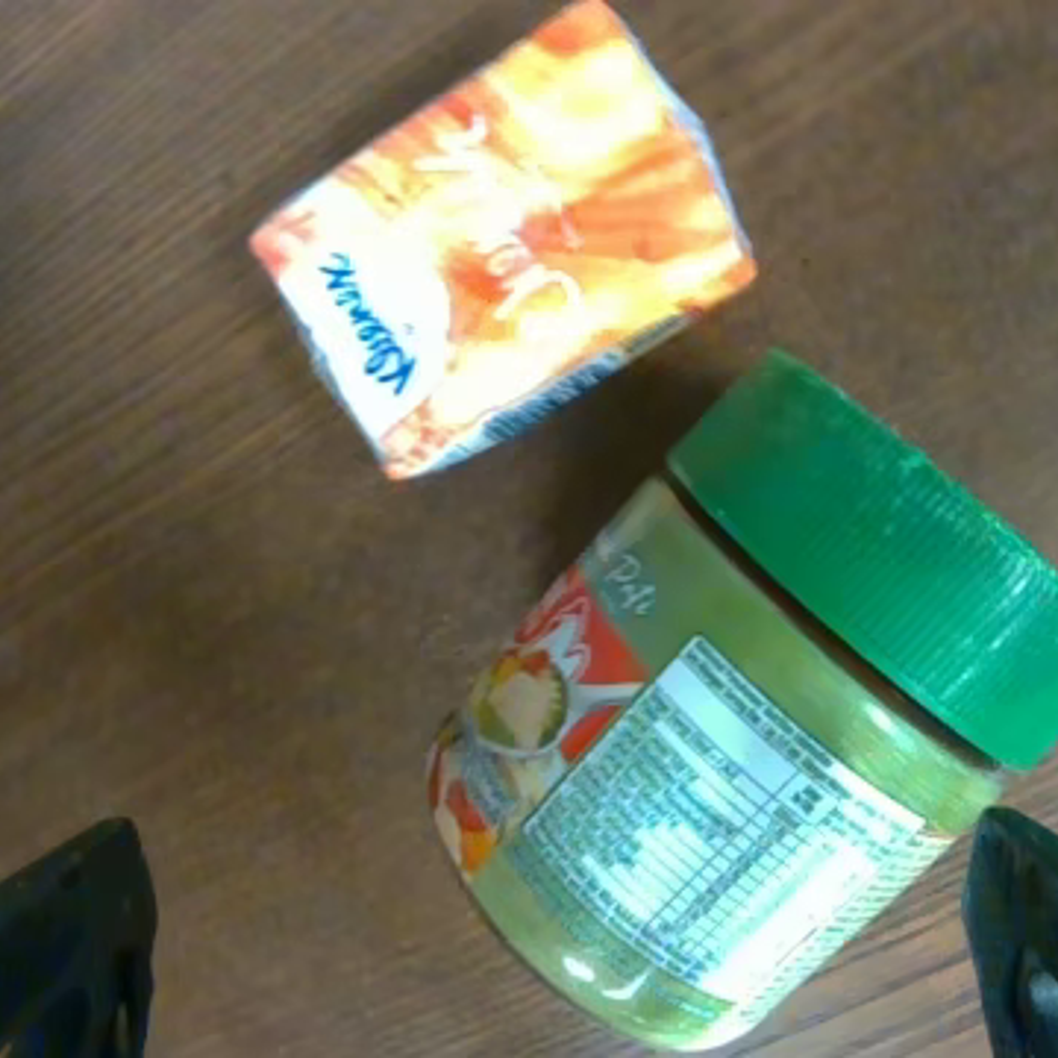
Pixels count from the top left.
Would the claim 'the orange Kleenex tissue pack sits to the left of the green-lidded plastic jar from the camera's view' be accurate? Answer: yes
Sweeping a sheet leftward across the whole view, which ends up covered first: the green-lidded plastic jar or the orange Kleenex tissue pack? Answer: the green-lidded plastic jar
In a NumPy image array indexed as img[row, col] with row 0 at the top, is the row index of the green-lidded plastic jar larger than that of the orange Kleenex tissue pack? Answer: yes
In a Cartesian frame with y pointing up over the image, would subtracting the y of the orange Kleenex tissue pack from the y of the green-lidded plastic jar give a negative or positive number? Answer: negative
